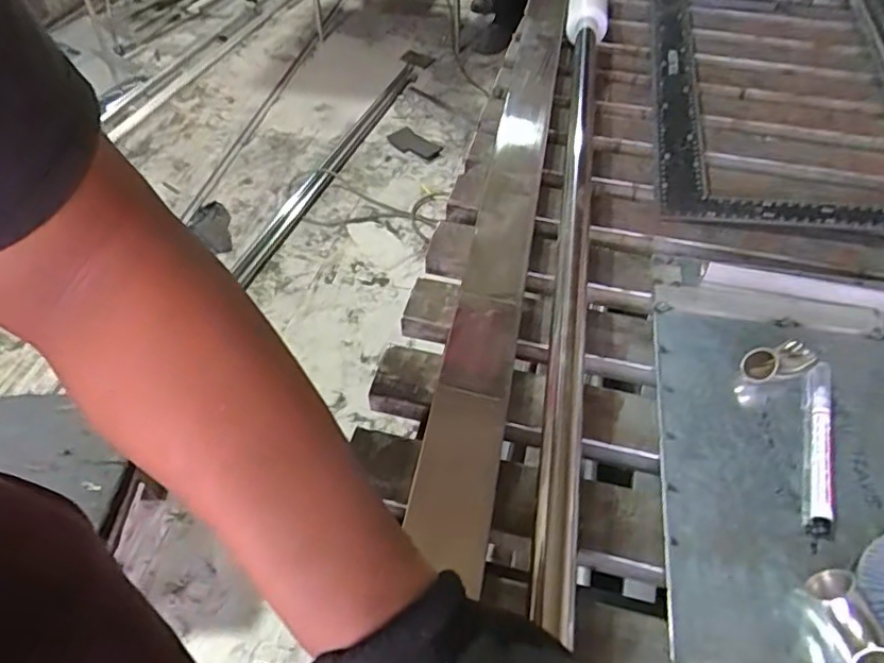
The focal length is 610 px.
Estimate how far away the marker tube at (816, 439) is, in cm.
39.9
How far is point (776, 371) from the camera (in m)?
0.417
